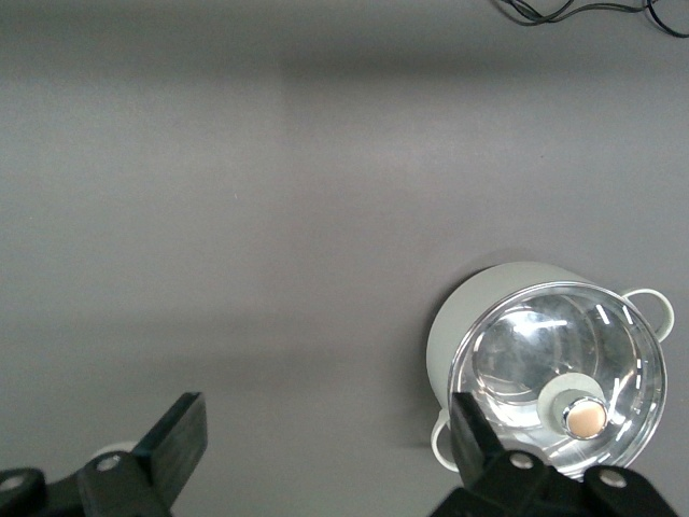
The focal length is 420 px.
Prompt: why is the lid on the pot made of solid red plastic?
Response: it isn't red plastic, the lid is clear and see-through with a shiny rim.

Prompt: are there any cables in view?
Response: yes, dark ones at the top right

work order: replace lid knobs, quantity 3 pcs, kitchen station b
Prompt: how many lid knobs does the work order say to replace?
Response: 3 pcs

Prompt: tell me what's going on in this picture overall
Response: a pale pot with two loop handles and a clear lid sits on a plain grey surface toward the lower right. two black gripper fingers reach in from the bottom edge, one of them overlapping the pot. some dark cables lie in the top right corner, and the rest of the surface is mostly empty.

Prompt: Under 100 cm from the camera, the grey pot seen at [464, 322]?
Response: yes

